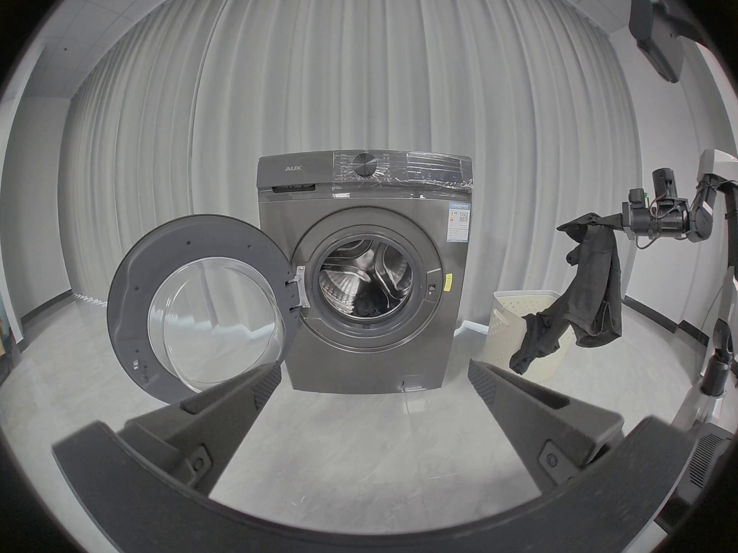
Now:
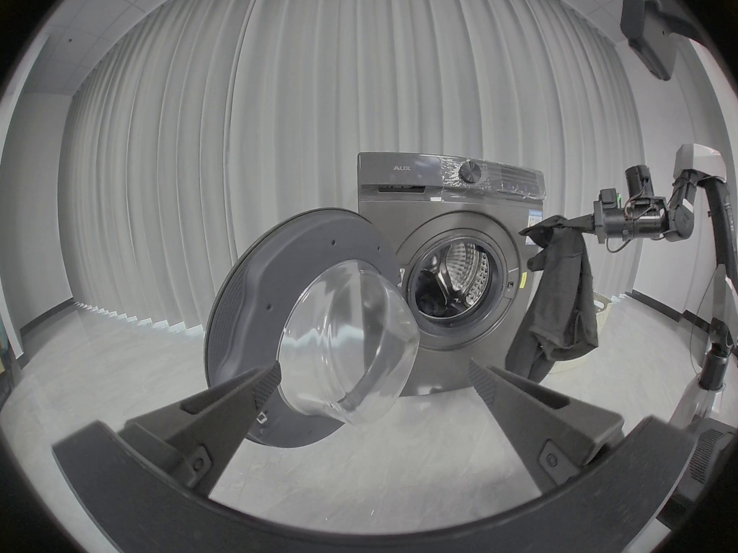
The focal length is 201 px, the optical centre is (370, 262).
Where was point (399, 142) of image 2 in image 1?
[342, 141]
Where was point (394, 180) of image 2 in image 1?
[285, 181]
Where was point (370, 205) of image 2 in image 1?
[266, 205]
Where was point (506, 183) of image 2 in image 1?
[414, 173]
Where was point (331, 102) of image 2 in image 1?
[278, 106]
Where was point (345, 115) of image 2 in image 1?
[291, 117]
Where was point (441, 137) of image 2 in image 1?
[387, 132]
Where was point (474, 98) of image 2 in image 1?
[425, 88]
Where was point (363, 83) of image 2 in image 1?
[308, 84]
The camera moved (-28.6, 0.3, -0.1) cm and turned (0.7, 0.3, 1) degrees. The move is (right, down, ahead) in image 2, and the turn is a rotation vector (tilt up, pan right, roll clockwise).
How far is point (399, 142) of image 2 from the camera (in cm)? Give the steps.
Match in image 1: (342, 141)
Lens distortion: too large to triangulate
Estimated depth ≈ 85.6 cm
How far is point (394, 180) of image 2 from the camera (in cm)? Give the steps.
Match in image 1: (285, 181)
Lens distortion: too large to triangulate
Estimated depth ≈ 47.7 cm
